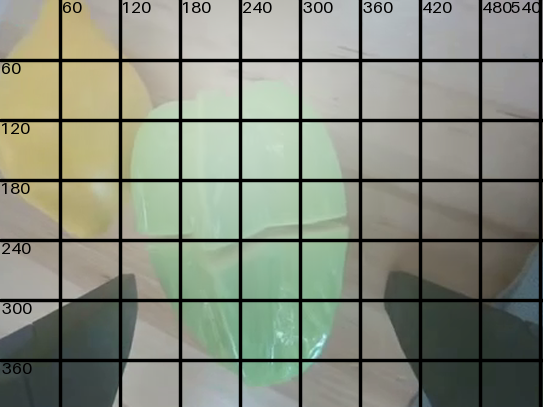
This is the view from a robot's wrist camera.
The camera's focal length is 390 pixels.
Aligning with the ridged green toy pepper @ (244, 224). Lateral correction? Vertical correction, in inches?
0.3 inches left and 1.0 inches up

